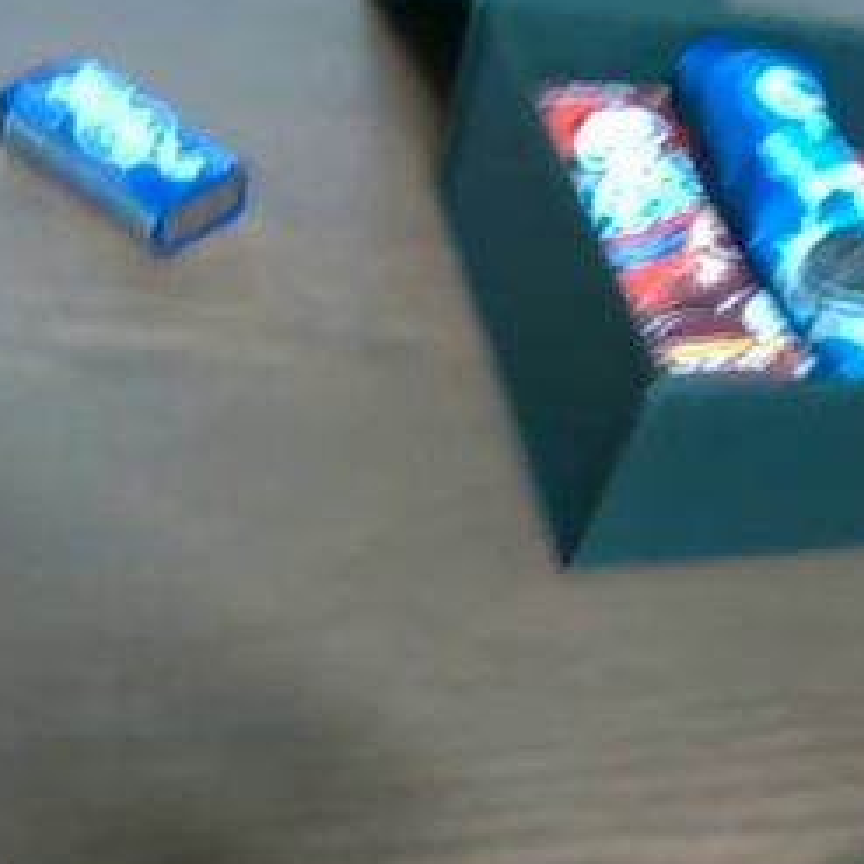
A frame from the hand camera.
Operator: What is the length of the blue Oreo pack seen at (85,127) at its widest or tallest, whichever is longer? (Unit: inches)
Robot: 3.2 inches
